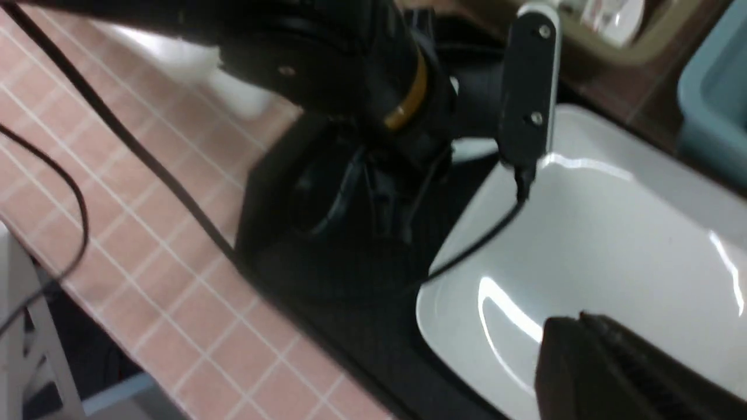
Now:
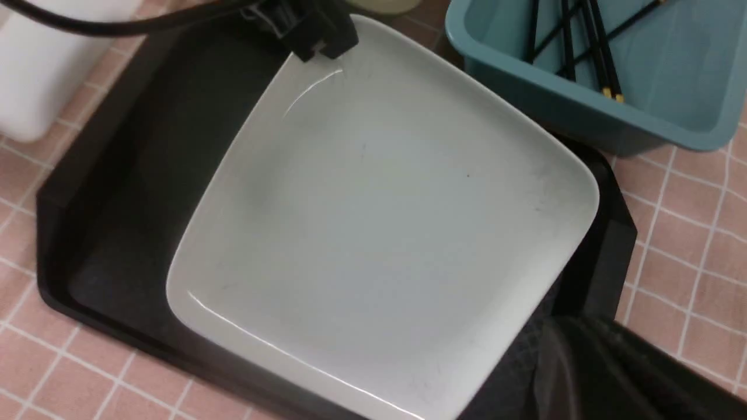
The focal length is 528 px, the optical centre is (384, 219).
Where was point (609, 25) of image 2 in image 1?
out of view
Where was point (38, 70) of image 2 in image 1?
hidden
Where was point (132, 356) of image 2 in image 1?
[297, 337]
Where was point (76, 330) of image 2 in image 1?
[255, 300]
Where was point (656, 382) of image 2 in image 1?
on the gripper
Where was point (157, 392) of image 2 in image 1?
[312, 377]
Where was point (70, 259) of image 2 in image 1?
[263, 236]
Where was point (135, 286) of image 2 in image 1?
[312, 274]
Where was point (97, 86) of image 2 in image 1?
hidden
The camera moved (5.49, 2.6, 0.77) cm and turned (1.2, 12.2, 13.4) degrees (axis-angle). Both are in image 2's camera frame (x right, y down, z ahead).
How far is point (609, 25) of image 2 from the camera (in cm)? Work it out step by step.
In image 1: out of view, so can't triangulate
Estimated depth ≈ 52.1 cm
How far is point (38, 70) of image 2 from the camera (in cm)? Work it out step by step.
In image 1: hidden, so can't triangulate
Estimated depth ≈ 40.9 cm
